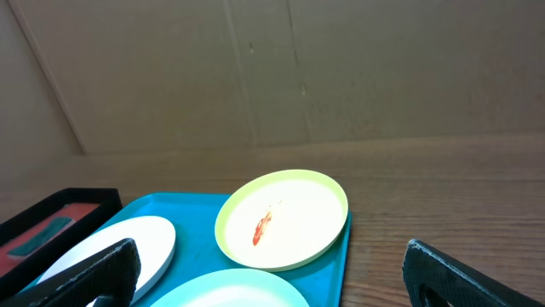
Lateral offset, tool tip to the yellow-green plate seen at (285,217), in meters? right: 0.021 meters
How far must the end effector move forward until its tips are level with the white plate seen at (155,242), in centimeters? about 24.6 centimeters
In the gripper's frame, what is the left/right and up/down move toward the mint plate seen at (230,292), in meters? left: 0.044 meters, down: 0.194 meters
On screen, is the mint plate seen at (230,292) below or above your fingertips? below
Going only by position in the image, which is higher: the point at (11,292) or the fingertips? the fingertips
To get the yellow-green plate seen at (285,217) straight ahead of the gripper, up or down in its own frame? down
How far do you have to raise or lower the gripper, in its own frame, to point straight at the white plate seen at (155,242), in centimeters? down: 22.3 centimeters
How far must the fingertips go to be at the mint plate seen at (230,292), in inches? about 9.6 inches
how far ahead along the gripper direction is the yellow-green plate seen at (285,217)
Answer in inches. about 9.9 inches
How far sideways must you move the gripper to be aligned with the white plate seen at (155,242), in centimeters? left: 17.4 centimeters
